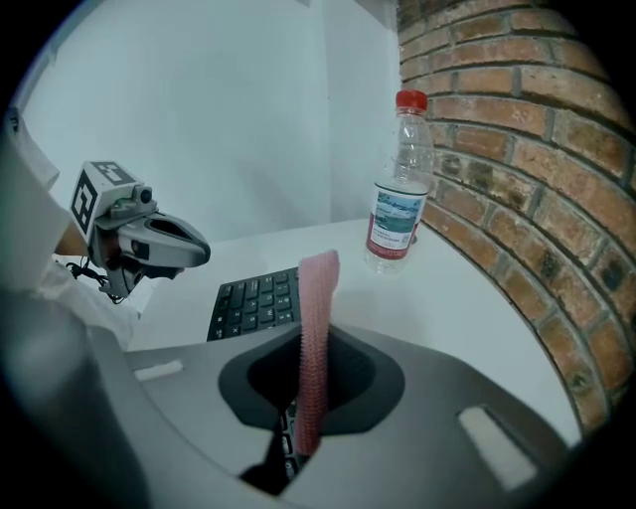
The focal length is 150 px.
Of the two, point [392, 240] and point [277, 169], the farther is point [277, 169].
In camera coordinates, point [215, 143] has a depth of 30.0 cm.
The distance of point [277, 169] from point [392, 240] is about 35.5 cm.
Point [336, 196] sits 44.1 cm from the camera.
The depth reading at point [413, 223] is 15.6 cm.
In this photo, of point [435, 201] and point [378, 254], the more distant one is point [435, 201].
